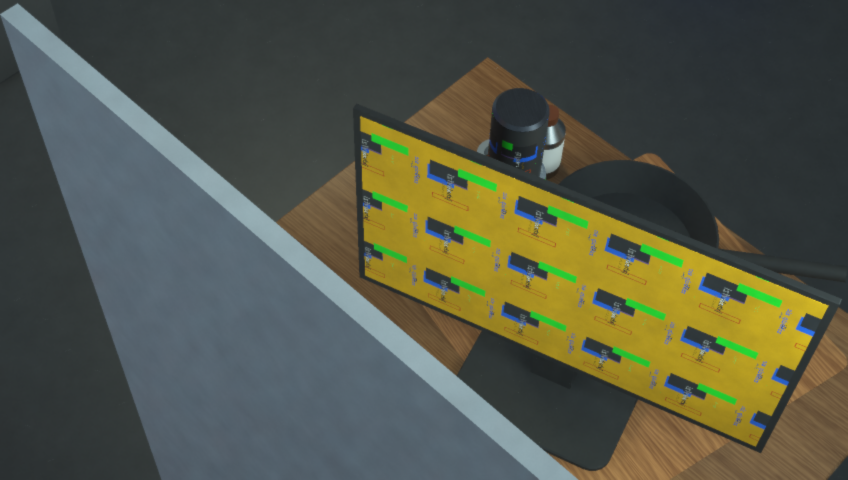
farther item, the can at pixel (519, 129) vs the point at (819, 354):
the point at (819, 354)
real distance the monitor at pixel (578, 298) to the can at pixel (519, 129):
0.20 m
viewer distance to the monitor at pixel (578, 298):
1.48 m
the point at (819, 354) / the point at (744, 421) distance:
0.26 m
